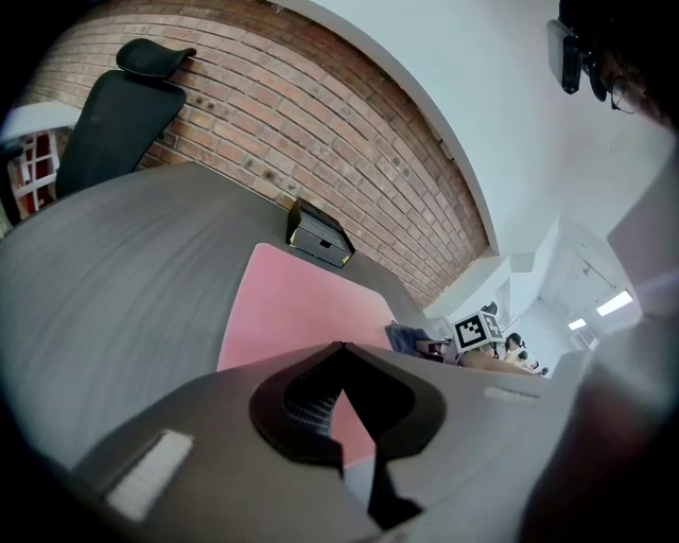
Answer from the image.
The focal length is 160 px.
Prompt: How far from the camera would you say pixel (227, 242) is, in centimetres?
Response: 27.5

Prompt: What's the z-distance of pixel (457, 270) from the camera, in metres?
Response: 1.160

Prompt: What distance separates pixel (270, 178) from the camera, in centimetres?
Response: 53.9

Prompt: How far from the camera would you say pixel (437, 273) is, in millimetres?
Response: 1100

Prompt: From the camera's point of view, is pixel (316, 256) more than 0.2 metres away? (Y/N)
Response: Y

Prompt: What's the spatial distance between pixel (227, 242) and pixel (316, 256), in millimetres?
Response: 249

